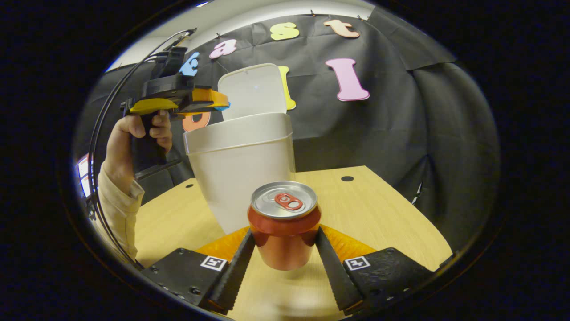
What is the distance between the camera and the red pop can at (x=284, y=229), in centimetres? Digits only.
9.4
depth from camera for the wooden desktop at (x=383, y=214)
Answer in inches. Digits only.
11.9
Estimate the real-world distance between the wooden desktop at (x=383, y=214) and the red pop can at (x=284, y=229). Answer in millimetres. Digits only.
349
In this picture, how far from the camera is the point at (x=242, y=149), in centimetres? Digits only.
20.6
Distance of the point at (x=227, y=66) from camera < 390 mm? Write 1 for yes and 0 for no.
0
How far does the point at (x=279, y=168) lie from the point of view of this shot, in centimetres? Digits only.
22.3
